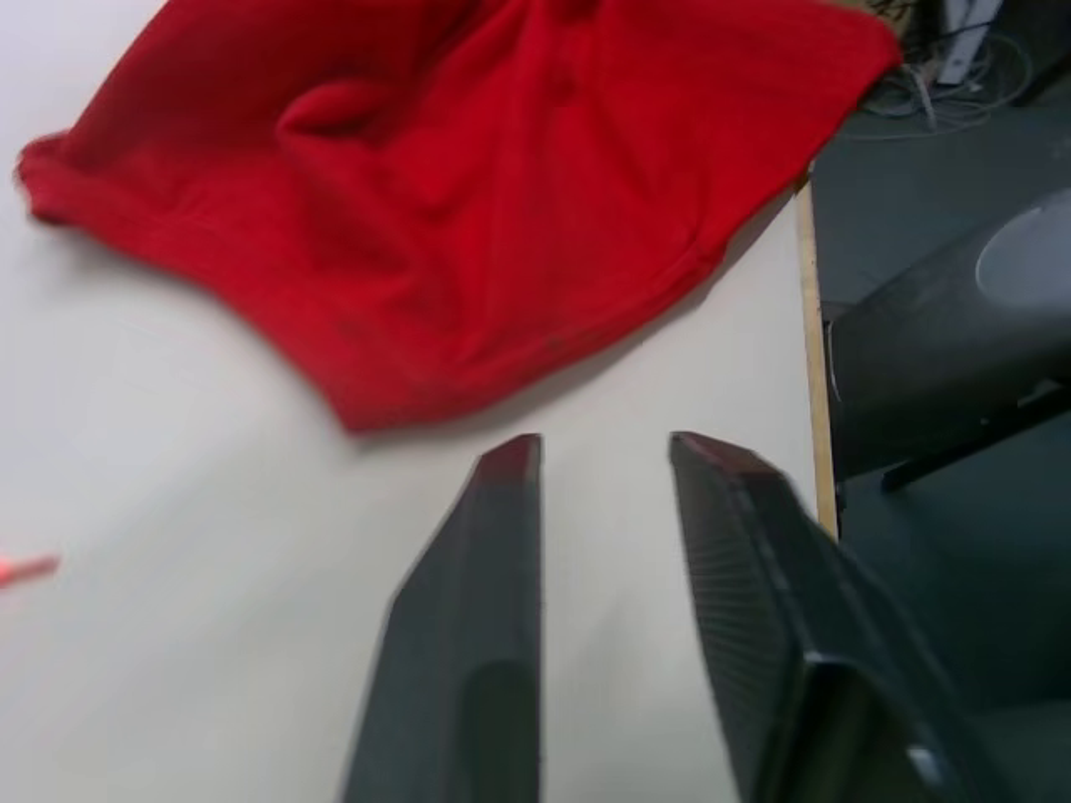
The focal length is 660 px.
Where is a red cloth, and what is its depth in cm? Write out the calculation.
Pixel: (444, 196)
Edge pixels: (35, 214), (750, 214)
Size in the image = 750 - 35 = 715 px
Physical size ≈ 22.5 cm
Depth = focal length × physical size / size in the image = 660 × 22.5 / 715 = 20.8 cm
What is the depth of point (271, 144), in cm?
21.4
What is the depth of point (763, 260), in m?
0.217
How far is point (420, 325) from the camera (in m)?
0.188
